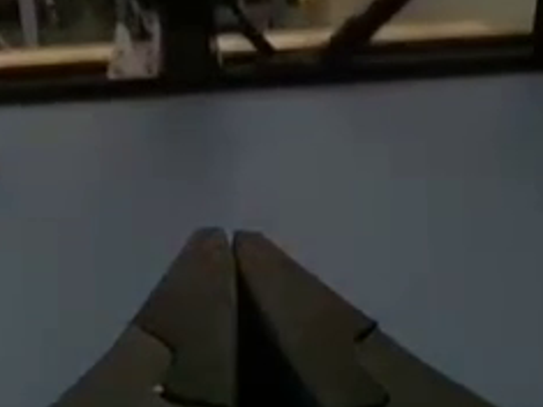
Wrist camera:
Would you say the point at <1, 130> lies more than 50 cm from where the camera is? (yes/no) yes
